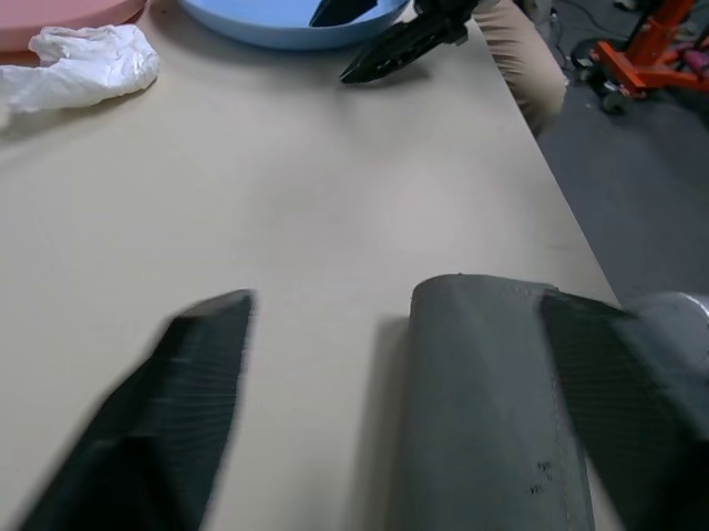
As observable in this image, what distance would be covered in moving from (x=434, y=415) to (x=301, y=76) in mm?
242

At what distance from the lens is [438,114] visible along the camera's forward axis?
28.2 centimetres

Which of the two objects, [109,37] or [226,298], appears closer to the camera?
[226,298]

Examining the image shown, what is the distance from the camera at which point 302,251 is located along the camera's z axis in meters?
0.21

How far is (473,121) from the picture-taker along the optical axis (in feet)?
0.93

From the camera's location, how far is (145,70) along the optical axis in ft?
0.88

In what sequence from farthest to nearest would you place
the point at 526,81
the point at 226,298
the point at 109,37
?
1. the point at 526,81
2. the point at 109,37
3. the point at 226,298

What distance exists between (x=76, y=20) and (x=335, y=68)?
0.556 ft

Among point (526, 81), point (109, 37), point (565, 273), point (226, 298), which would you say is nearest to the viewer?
point (226, 298)

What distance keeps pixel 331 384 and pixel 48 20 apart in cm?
28.9

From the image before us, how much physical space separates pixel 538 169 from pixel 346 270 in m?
0.14

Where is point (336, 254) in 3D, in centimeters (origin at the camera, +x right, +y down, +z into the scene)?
(-0.9, -0.6, 20.8)

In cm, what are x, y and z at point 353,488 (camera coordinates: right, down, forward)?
(0.0, 7.5, 14.9)

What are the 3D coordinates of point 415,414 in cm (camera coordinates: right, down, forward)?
(2.0, 4.8, 14.3)

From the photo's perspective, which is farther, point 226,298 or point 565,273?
point 565,273

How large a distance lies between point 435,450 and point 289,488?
0.167 ft

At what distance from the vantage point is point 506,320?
0.16 meters

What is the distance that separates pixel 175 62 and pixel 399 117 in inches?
6.20

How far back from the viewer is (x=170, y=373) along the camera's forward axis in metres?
0.07

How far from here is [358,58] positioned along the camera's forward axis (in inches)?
11.21

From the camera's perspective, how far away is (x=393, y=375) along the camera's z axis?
0.17 metres

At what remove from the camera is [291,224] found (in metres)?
0.22
